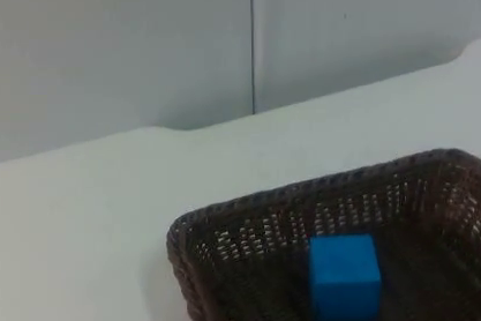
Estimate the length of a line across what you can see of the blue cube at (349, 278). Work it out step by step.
True size: about 5.2 cm
Edge pixels: (311, 281), (380, 277)
Size in pixels = sqrt((380 - 311)^2 + (281 - 277)^2) = 69 px
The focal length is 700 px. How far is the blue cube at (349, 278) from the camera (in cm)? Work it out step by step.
Distance = focal length * true size / size in pixels = 700 * 5.2 / 69 = 52.8 cm
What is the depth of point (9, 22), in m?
0.664
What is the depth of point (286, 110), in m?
0.807
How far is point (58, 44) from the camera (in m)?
0.695
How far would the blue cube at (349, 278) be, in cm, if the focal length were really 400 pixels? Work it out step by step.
Distance = focal length * true size / size in pixels = 400 * 5.2 / 69 = 30.1 cm
